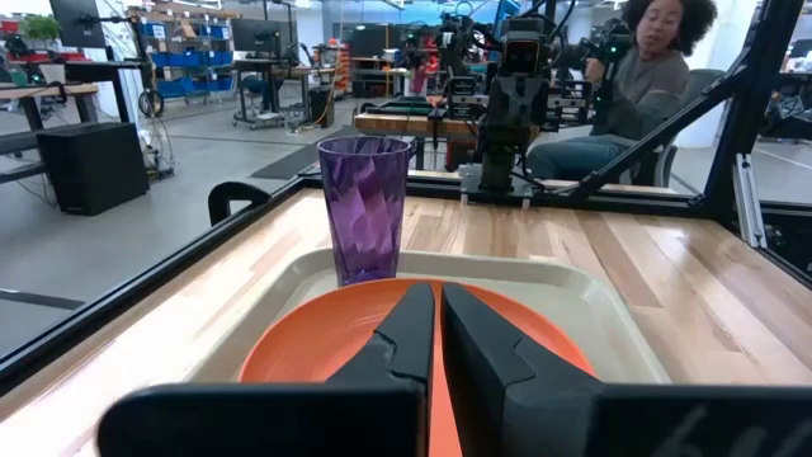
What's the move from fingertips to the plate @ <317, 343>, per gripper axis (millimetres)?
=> 84 to the left / 141 down / 183 forward
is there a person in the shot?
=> Yes, someone is sitting in the background behind the table.
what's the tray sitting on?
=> on the wooden tabletop
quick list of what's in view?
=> A cup, a plate, a tray, a wooden table, black gripper fingers, a robot arm, a seated person, and workbenches and shelves in the background.
